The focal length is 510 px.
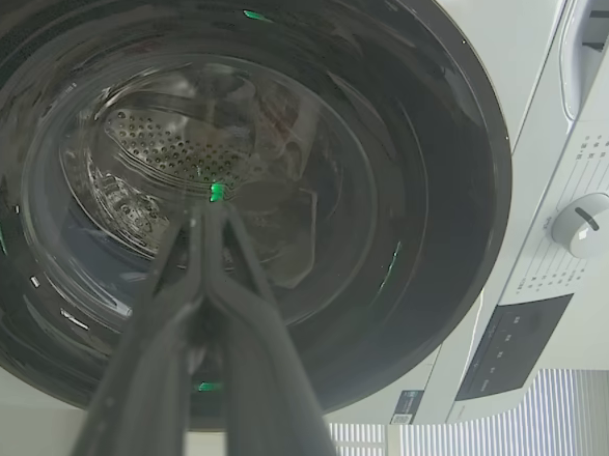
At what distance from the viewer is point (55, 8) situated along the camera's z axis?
0.302m

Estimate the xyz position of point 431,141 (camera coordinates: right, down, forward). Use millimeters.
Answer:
(87, -61, 371)

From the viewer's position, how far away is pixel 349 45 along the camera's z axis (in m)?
0.319

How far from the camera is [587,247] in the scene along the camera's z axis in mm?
502

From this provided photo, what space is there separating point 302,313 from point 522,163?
9.19 inches

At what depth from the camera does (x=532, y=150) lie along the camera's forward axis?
1.485 feet

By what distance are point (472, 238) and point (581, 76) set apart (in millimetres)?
150

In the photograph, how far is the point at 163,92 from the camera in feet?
1.299

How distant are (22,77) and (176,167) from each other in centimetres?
15.5

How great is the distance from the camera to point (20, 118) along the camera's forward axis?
0.345m

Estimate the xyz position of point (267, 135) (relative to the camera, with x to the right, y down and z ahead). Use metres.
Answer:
(-0.031, -0.078, 0.423)

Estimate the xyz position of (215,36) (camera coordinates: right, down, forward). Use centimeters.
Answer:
(-5.9, -12.9, 33.0)

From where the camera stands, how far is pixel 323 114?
37.5 centimetres

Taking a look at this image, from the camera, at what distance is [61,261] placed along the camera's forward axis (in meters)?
0.445

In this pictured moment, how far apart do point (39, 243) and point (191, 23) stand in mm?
241

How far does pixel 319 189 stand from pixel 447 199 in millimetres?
102

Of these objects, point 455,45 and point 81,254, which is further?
point 81,254

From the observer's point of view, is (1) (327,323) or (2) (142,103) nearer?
(2) (142,103)

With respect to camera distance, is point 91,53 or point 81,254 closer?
point 91,53

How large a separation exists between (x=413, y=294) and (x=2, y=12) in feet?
1.272

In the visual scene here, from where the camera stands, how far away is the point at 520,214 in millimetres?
488
